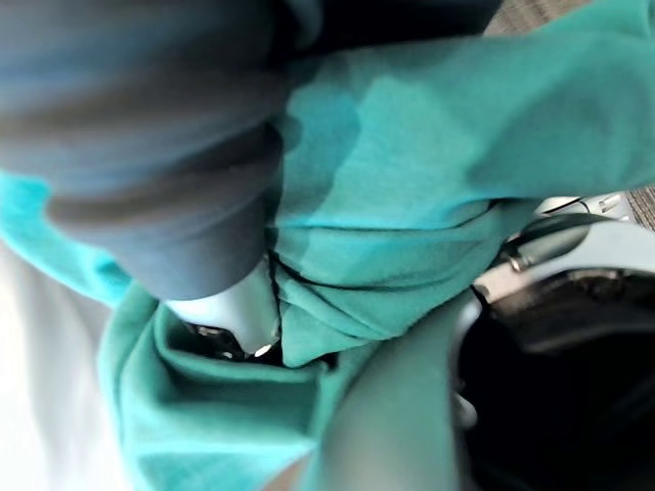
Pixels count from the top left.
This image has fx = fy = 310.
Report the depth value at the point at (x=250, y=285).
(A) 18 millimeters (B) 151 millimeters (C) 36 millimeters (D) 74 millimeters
D
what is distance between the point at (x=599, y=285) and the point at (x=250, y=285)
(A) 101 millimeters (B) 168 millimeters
A
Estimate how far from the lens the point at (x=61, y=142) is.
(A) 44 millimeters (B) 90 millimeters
A
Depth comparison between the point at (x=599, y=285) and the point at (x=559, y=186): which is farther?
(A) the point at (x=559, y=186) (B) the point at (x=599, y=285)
B
